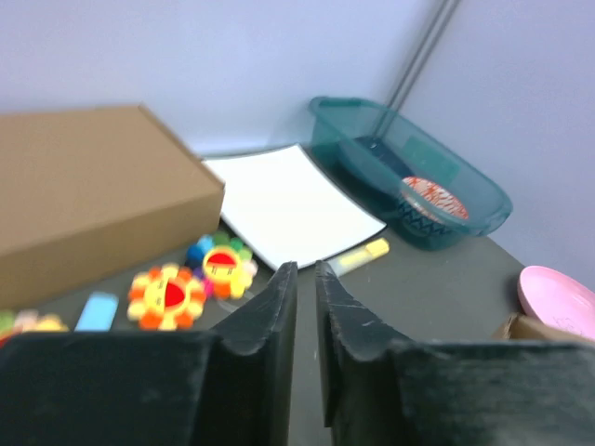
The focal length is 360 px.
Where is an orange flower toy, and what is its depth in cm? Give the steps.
Position in the image: (165, 296)
Edge pixels: (129, 296), (204, 296)
Apparent size = 204 − 129 = 75 px
Real size ≈ 6.5 cm
Depth = focal length × real size / apparent size = 360 × 6.5 / 75 = 31.2 cm
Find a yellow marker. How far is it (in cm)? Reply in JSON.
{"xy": [346, 262], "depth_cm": 45.4}
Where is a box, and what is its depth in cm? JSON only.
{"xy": [104, 192], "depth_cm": 32.7}
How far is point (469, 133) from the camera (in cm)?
71.7
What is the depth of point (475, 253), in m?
0.61
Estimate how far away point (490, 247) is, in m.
0.64
